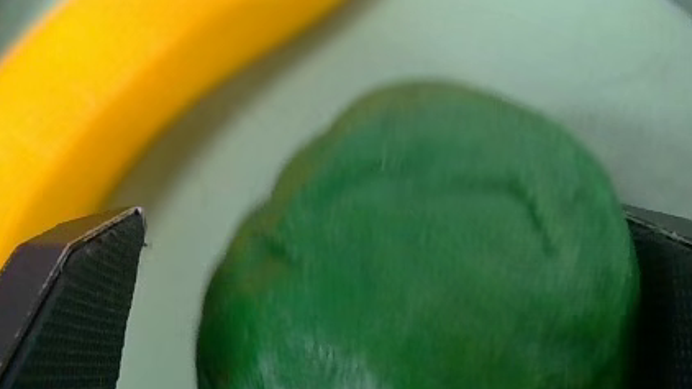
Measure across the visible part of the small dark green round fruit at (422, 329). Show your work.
True size ~ 5.2 cm
Opposite edges: (199, 329), (632, 329)
Size in the image = 632 - 199 = 433 px
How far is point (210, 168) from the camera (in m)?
0.145
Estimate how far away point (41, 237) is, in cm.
8.0
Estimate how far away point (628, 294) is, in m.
0.077
